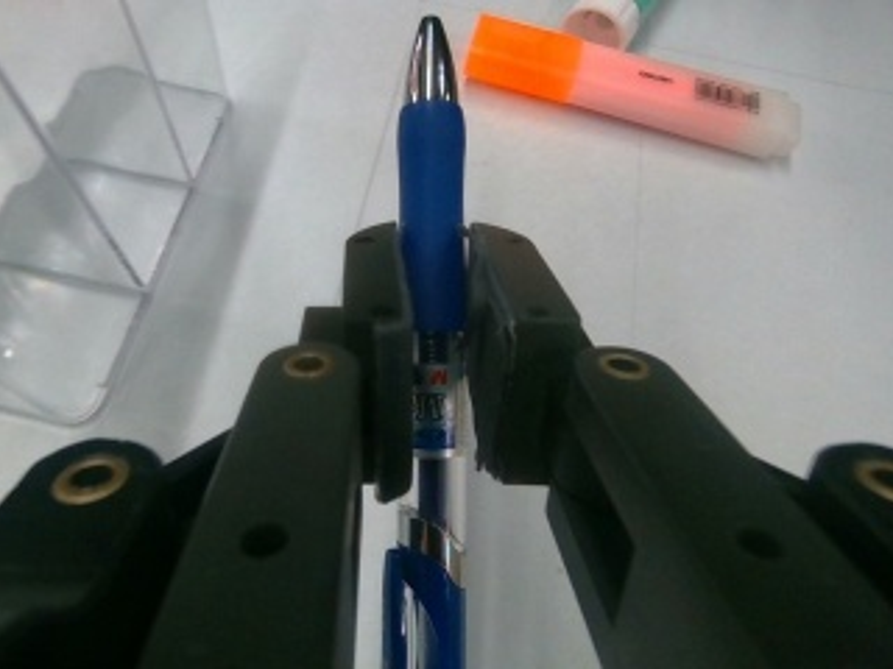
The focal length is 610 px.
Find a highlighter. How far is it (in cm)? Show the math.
Pixel: (718, 110)
Opposite edges: (473, 44), (799, 133)
Apparent size = sqrt((799 - 473)^2 + (133 - 44)^2) = 338 px
Actual size: about 11.9 cm
Depth = focal length * actual size / apparent size = 610 * 11.9 / 338 = 21.5 cm
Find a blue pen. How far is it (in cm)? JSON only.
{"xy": [422, 578], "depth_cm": 10.1}
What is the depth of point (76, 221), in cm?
14.2
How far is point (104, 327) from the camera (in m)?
0.18
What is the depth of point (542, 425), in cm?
8.4
